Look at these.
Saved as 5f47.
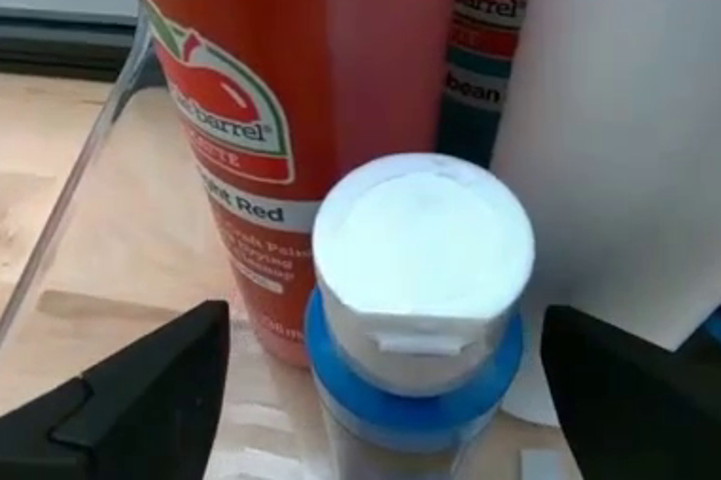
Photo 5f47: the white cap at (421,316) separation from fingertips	0.04 m.
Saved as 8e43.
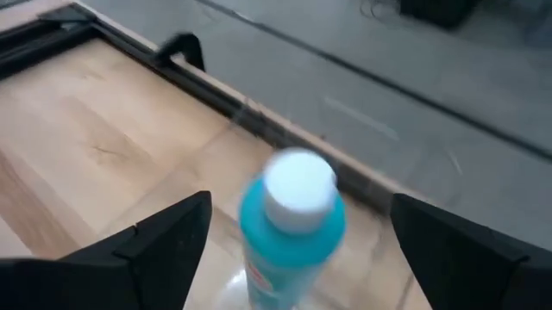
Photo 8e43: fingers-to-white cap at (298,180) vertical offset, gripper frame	Up by 0.01 m.
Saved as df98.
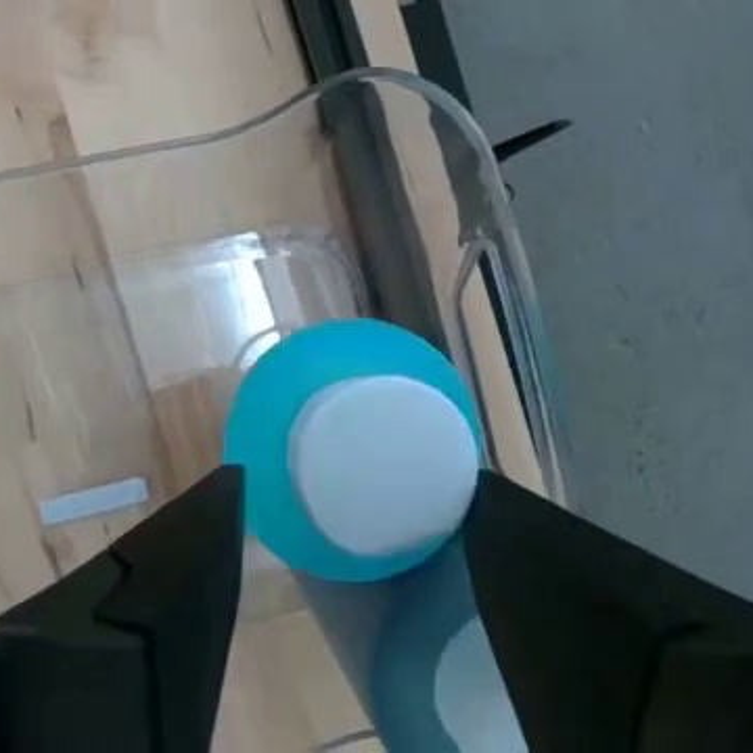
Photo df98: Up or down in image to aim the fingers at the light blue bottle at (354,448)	Up.
